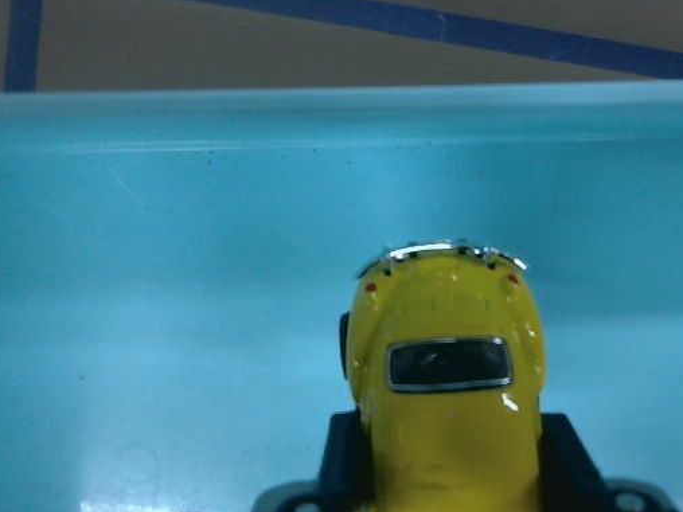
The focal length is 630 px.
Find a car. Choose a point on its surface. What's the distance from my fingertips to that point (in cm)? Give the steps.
Where the fingertips would meet: pixel (448, 449), depth ≈ 16.0 cm
Car: pixel (443, 351), depth ≈ 13.7 cm
Forward = object depth - fingertip depth = 13.7 - 16.0 = -2.3 cm
Right of the fingertips ≈ -0.3 cm
Down from the fingertips ≈ -3.0 cm
Distance = √(forward² + right² + down²) = √((-2.3)² + (-0.3)² + (-3.0)²) = 3.8 cm
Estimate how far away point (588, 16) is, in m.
0.221
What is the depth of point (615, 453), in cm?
23.7
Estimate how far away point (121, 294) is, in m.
0.217
